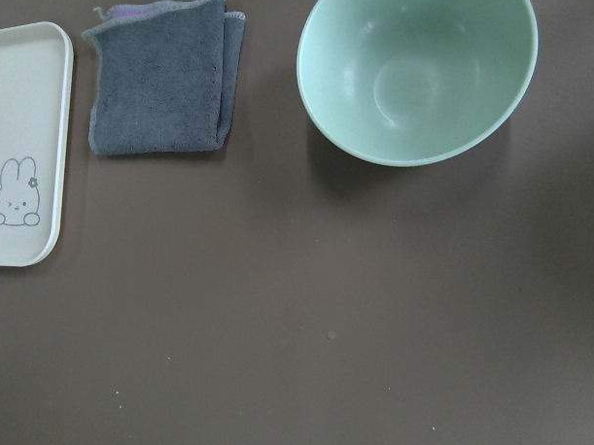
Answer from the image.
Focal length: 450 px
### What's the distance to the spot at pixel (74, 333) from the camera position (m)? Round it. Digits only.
0.38

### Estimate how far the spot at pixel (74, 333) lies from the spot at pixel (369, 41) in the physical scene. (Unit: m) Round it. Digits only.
0.33

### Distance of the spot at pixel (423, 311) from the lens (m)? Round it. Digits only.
0.30

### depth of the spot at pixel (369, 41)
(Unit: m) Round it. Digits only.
0.31

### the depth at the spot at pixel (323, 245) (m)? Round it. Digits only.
0.32

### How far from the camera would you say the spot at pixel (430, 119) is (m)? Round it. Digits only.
0.30

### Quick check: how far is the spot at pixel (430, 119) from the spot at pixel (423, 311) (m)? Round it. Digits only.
0.13

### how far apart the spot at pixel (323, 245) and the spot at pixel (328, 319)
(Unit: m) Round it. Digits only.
0.05

